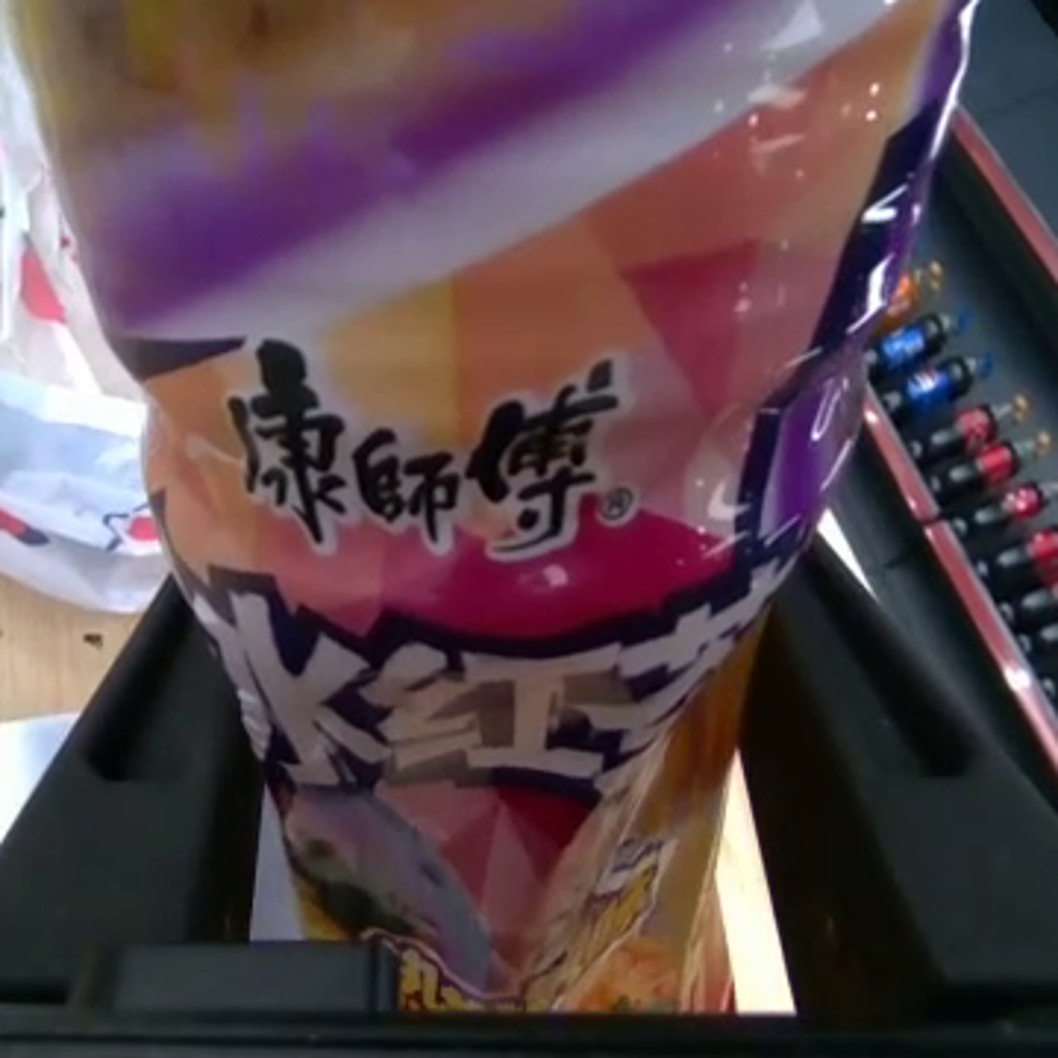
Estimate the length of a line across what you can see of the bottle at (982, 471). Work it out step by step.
Real size ≈ 21.0 cm
Edges: (935, 494), (1049, 439)
Size in pixels = sqrt((1049 - 935)^2 + (494 - 439)^2) = 127 px
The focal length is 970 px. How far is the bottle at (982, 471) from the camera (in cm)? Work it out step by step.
Distance from the camera = focal length * real size / size in pixels = 970 * 21.0 / 127 = 160.4 cm
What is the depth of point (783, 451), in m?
0.07
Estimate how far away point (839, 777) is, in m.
0.08
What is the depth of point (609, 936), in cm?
10.4
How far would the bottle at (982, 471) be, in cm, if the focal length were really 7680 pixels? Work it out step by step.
Distance from the camera = focal length * real size / size in pixels = 7680 * 21.0 / 127 = 1269.9 cm
